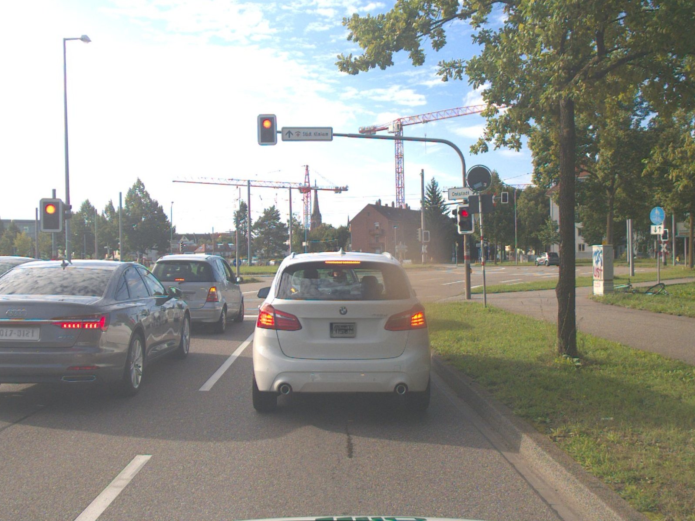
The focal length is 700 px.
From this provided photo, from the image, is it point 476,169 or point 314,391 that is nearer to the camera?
point 314,391

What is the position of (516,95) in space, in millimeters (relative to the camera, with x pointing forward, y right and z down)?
(9971, 2394, -2226)

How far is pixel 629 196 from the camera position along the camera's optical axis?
34.1 m

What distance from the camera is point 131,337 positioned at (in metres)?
7.31

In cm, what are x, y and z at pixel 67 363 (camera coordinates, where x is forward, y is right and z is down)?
(678, -273, 96)

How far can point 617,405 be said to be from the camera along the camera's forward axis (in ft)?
21.0

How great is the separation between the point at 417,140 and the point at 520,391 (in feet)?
60.1

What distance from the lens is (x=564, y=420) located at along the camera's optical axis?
586cm

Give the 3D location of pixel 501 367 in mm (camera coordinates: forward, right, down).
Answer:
(8598, 1875, 1248)

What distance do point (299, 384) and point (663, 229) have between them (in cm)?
2247

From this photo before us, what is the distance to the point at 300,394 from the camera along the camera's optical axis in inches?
304

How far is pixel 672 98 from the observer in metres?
9.78

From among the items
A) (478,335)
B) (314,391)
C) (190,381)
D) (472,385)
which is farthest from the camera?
(478,335)

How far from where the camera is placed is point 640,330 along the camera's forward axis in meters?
12.3

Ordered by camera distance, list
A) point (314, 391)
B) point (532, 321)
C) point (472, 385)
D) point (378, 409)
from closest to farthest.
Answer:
point (314, 391) < point (378, 409) < point (472, 385) < point (532, 321)

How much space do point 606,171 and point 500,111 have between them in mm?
21863

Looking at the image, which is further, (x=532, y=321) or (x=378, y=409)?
(x=532, y=321)

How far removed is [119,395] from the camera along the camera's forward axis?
300 inches

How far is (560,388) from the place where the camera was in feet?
24.0

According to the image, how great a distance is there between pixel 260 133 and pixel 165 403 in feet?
56.8

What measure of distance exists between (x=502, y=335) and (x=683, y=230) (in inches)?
1939

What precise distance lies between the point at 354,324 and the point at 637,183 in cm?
2738

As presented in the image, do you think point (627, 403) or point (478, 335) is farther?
point (478, 335)
